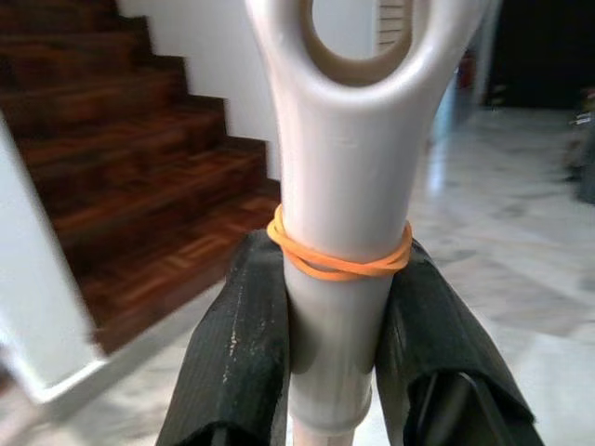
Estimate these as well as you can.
Estimate how far from the lens the spot at pixel (98,427) is. Measure in centimetres. Answer: 91.6 centimetres.
Quick one: depth of the spot at pixel (352,253) (centimetres)? Answer: 6.0 centimetres.
Tell me the distance from the viewpoint to the spot at pixel (75,430). Measure in centimetres. Answer: 91.3 centimetres.
Need depth of the spot at pixel (385,297) from the camera. Measure in centimetres. Answer: 7.0 centimetres.
How far do you reckon the spot at pixel (38,268) is from the spot at pixel (385,297) (centimetres)? Answer: 97.6 centimetres.
Please tell me the depth of the spot at pixel (284,237) as seen from the camera. Measure in centimetres. Answer: 6.3 centimetres.
